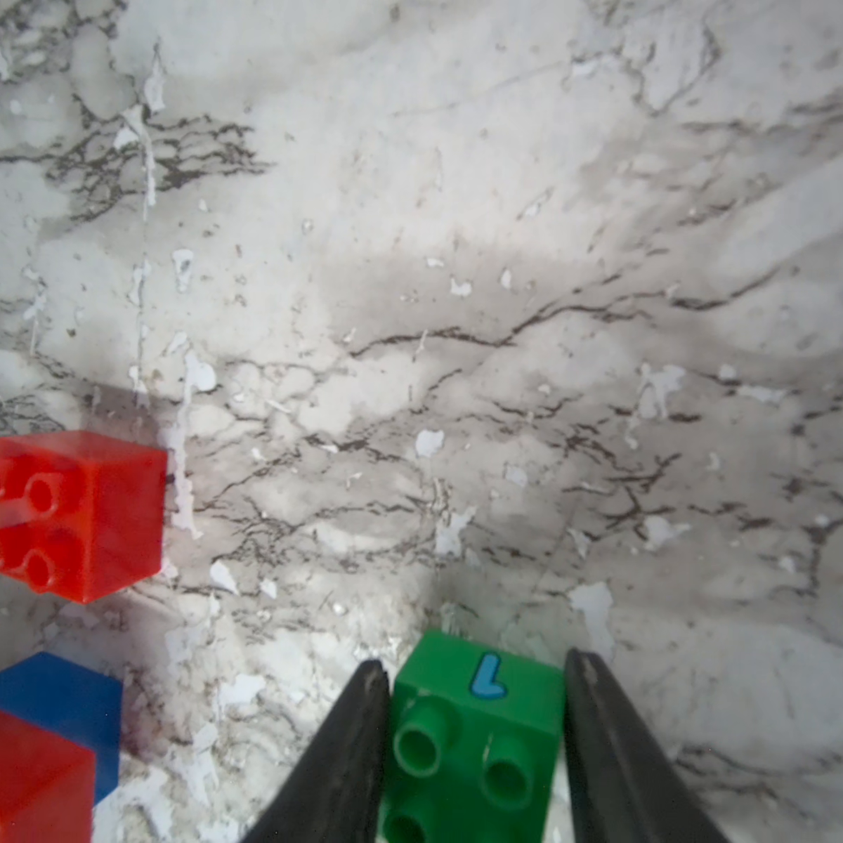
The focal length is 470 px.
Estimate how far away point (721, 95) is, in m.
0.09
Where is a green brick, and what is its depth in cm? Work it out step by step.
Pixel: (475, 727)
Edge pixels: (390, 734), (557, 751)
Size in the image = sqrt((557 - 390)^2 + (751 - 734)^2) = 168 px
Physical size ≈ 2.7 cm
Depth = focal length * physical size / size in the image = 470 * 2.7 / 168 = 7.6 cm
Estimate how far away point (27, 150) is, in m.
0.13
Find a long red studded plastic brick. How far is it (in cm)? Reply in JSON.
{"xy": [72, 487], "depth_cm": 10.6}
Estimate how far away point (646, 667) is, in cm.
9.5
